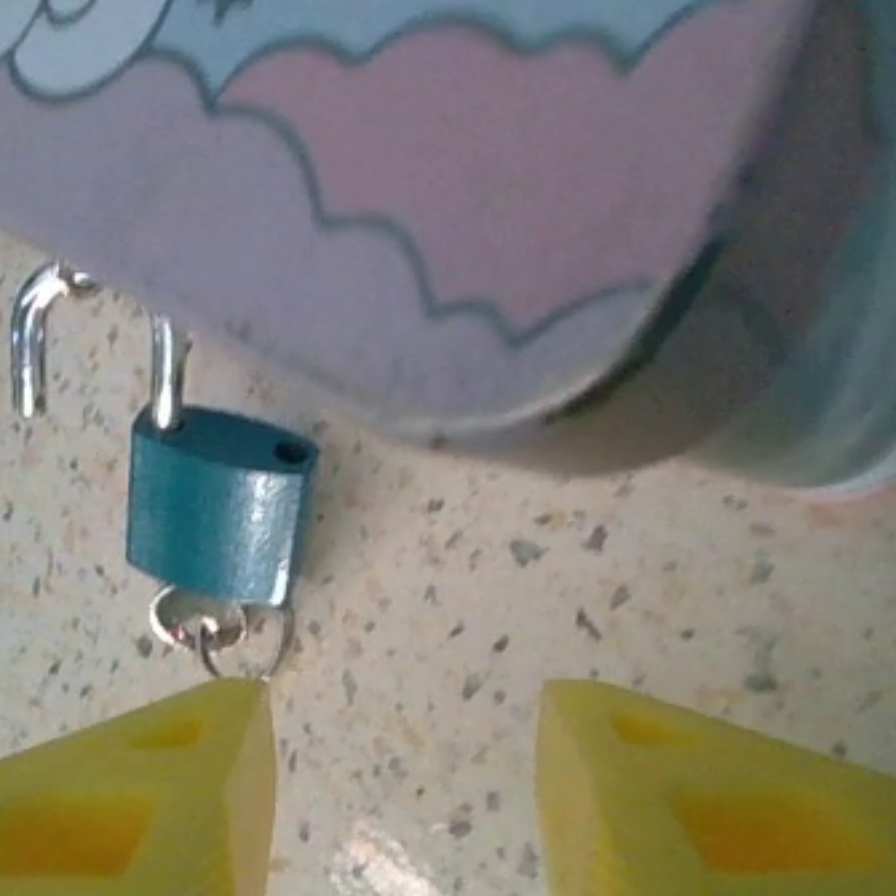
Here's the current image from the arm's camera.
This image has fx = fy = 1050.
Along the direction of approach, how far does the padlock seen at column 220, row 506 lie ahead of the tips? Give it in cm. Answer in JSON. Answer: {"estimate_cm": 4.5}
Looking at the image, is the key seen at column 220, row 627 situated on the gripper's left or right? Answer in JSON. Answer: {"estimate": "left"}
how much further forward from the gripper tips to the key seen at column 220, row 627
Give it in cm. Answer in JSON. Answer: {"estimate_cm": 5.4}
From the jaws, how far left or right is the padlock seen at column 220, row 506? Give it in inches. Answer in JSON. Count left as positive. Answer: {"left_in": 0.9}
